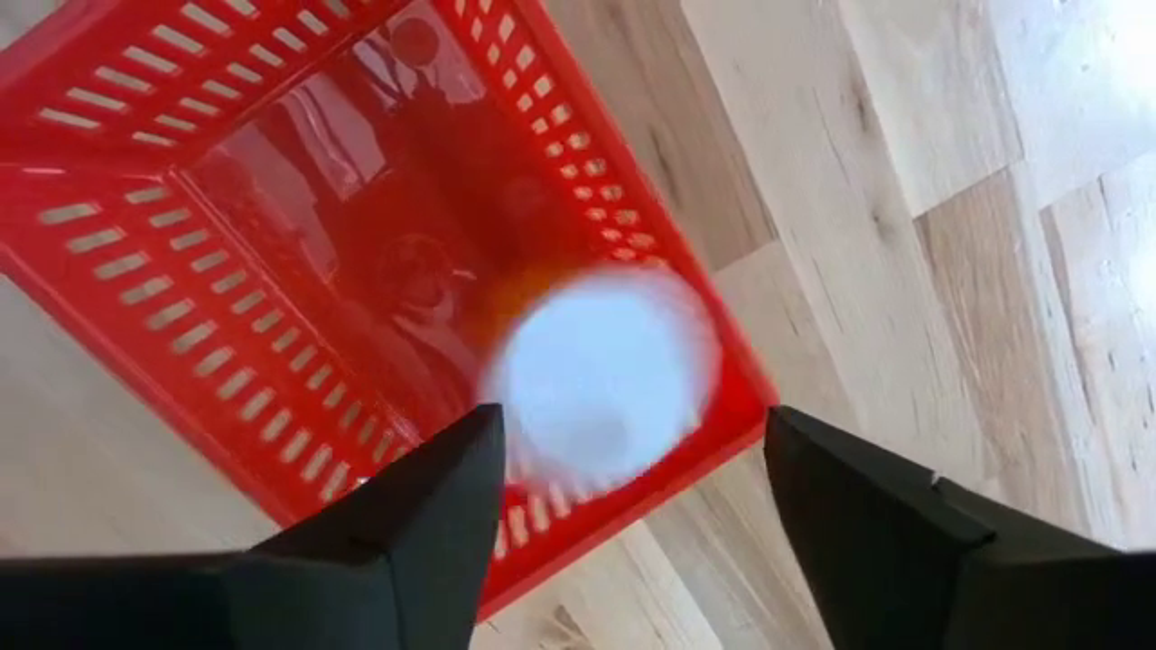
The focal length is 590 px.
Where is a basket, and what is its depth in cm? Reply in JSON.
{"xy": [298, 170], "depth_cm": 16.3}
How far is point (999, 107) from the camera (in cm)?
19.1
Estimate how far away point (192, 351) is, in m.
0.134
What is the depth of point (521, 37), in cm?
11.9
